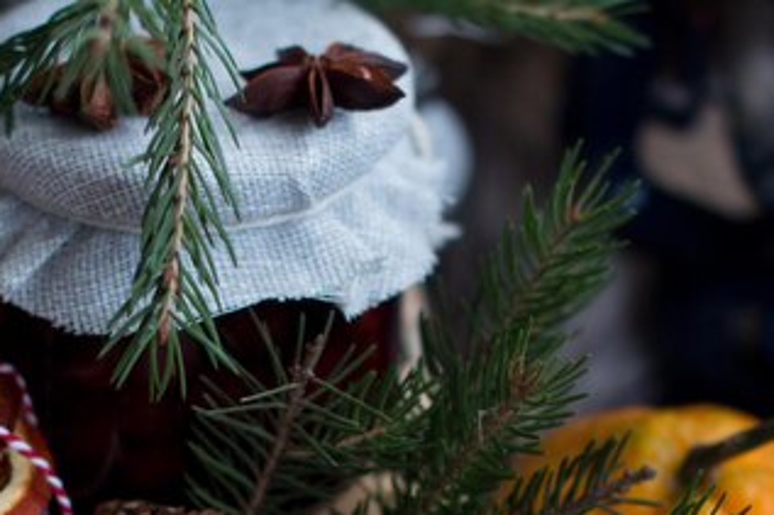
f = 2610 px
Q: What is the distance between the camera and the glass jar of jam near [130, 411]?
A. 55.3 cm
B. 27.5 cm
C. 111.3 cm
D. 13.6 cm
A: A
